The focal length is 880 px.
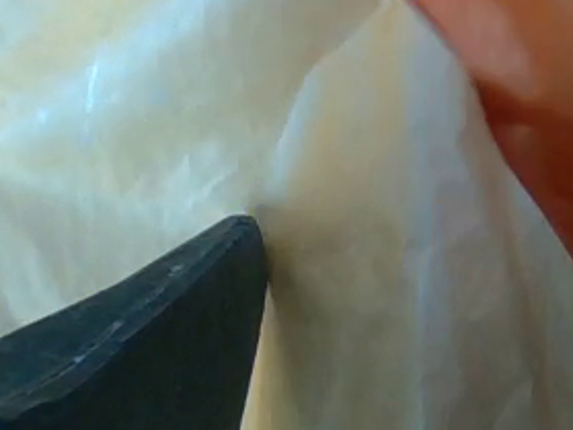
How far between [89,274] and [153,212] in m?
0.016

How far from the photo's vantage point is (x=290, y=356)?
0.152m

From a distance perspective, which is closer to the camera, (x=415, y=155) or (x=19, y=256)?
(x=415, y=155)

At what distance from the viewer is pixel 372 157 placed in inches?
5.34

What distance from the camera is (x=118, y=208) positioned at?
151 mm

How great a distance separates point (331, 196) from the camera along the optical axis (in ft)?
0.458

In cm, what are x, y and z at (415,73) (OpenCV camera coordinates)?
(2.0, -2.1, 13.2)

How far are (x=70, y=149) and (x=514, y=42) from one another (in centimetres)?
7.2

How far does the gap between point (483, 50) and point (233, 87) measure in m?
0.040

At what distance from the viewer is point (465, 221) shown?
0.438ft

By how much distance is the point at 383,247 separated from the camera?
0.137m

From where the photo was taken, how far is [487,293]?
135 millimetres

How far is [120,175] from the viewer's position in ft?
0.491

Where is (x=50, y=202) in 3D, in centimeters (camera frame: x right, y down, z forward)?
(-3.7, -0.2, 15.4)

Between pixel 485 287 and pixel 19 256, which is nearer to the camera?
pixel 485 287

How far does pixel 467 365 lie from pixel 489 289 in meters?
0.013

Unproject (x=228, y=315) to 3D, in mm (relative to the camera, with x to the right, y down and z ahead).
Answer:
(-7, 14, 133)

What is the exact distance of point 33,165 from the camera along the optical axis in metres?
0.153

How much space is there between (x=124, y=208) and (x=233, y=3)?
38 mm

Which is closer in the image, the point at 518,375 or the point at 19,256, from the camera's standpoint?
the point at 518,375
